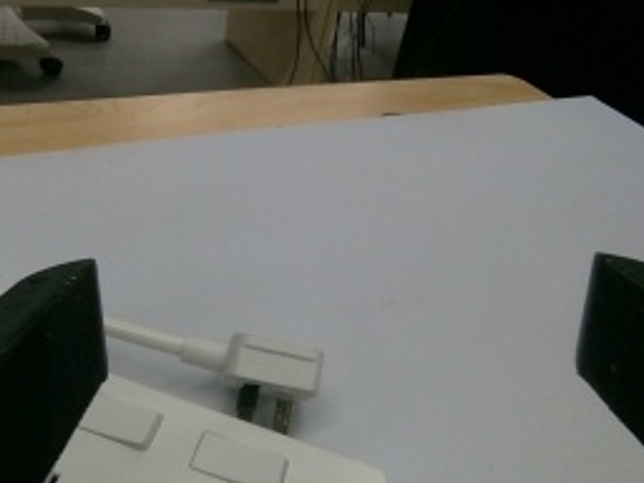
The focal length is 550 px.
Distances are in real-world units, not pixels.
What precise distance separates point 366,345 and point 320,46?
5.177 feet

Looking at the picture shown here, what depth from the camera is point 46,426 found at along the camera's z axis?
75 mm

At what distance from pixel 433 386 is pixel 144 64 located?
74.48 inches

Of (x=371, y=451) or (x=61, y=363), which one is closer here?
(x=61, y=363)

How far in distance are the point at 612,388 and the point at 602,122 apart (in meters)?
0.547

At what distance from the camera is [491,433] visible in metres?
0.238

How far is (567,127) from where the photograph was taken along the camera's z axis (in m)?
0.531

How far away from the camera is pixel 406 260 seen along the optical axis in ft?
1.037

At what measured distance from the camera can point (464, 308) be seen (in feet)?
0.973

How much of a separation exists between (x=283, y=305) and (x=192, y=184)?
10.3 centimetres

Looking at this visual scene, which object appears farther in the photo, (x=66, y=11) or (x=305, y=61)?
(x=66, y=11)

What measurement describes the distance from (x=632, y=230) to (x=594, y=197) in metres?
0.039

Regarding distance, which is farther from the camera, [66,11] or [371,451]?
[66,11]

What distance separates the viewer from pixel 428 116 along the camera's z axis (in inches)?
18.64

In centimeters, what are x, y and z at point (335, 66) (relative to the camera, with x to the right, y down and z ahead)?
(4.2, -58.8, 185.4)

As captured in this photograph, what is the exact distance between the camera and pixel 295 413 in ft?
0.727

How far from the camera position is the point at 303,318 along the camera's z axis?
0.263 metres

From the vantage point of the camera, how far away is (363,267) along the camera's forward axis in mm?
302

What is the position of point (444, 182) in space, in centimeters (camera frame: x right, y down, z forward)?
(8.5, -4.2, 39.5)

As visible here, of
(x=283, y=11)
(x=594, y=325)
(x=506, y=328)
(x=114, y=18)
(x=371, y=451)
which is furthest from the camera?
(x=114, y=18)

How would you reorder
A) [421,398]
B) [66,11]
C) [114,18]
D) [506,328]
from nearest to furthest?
[421,398] → [506,328] → [66,11] → [114,18]

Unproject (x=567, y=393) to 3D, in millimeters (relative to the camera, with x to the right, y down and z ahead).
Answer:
(117, 73, 267)

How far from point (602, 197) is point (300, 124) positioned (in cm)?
23.9
